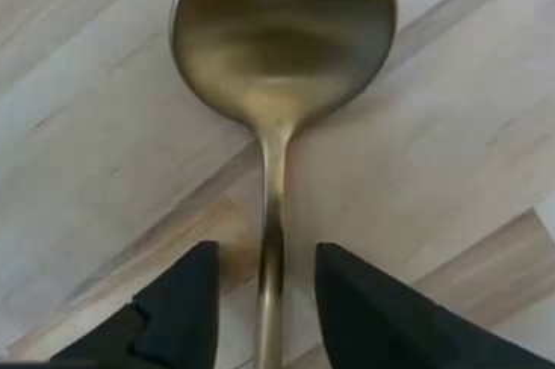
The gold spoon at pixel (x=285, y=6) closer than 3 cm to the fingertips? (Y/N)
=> N
